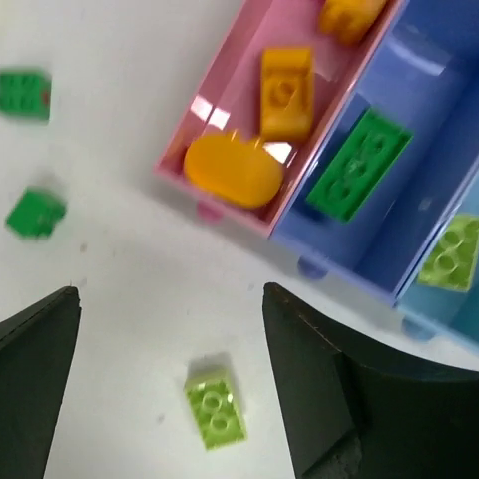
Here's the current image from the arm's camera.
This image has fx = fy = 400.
Q1. Which direction, left or right, should a viewer glance to move from the green brick near [376, 142] over to the lime brick near [210, 391] in this picture?
A1. Left

Q2. With left and right reversed by mistake, which of the lime brick near [210, 391] or the green brick near [376, 142] would be picked as 'the one on the left'?
A2. The green brick

